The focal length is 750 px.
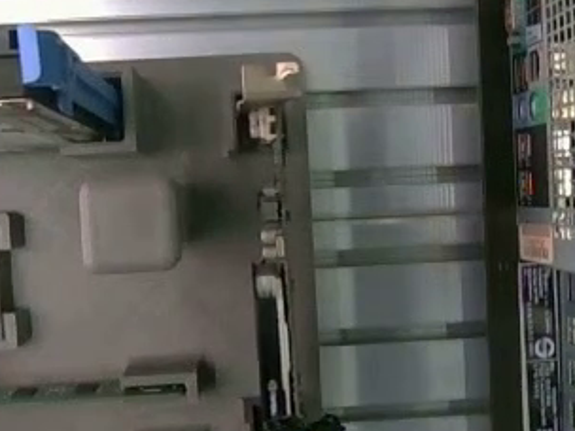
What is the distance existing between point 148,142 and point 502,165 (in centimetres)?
17.1

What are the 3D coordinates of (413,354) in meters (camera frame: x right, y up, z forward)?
(0.064, -0.071, 0.380)

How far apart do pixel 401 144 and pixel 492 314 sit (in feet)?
0.312

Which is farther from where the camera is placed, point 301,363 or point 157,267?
point 301,363

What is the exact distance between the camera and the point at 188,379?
0.344 meters

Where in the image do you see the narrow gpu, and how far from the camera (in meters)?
[269,307], 0.293 meters

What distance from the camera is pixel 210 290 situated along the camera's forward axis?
369mm

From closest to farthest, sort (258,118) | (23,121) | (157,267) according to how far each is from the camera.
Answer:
(157,267)
(23,121)
(258,118)

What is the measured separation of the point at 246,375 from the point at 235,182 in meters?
0.096

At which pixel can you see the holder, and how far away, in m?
[84, 341], 0.364 m

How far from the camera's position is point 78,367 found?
36.4 centimetres

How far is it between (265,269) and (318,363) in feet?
0.305

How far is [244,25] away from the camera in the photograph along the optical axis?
0.371 metres

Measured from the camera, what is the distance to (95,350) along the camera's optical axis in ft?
1.197

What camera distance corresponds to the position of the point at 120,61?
14.10 inches

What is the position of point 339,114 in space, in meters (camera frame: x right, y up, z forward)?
(0.026, 0.051, 0.374)

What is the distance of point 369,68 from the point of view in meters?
0.374

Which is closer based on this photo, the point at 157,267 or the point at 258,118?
the point at 157,267

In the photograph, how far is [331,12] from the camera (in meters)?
0.373
